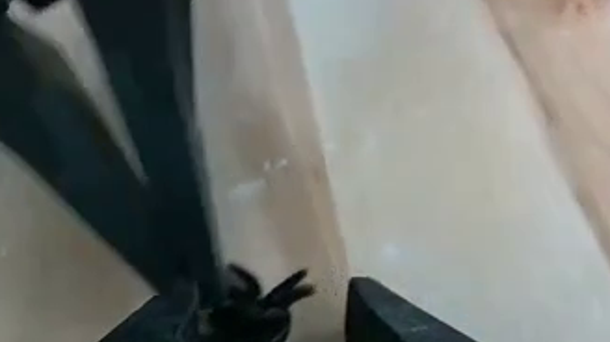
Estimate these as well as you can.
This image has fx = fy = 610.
- Are the gripper and the black spider at pixel [246, 331] aligned to within 2 centimeters? Write 1 for yes and 0 for no.
- 1
